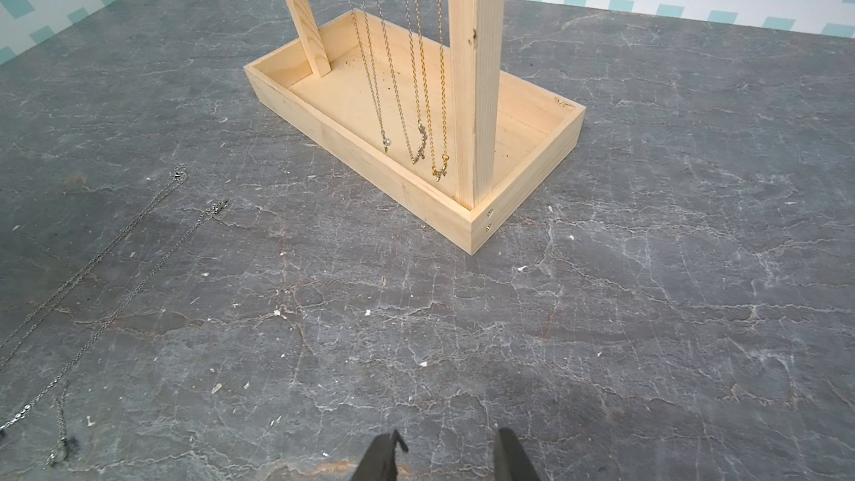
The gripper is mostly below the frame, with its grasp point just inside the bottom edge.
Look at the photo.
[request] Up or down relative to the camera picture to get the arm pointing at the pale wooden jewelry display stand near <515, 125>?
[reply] up
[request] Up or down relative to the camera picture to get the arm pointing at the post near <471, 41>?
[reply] up
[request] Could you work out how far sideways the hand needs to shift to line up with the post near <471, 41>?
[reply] right 1.2 centimeters
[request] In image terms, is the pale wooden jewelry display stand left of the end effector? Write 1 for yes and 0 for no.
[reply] 0
